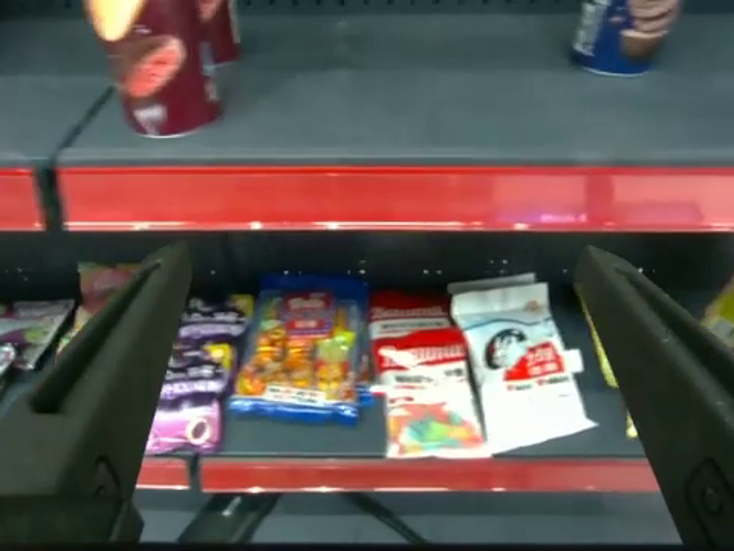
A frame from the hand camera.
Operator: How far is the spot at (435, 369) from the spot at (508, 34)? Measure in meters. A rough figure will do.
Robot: approximately 0.39 m
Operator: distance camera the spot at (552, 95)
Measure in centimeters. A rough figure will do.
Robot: approximately 39 cm
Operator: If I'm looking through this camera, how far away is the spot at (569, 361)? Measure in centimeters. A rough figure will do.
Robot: approximately 68 cm
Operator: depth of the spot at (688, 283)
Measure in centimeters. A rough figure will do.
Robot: approximately 81 cm
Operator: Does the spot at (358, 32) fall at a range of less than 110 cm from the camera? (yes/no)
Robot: yes
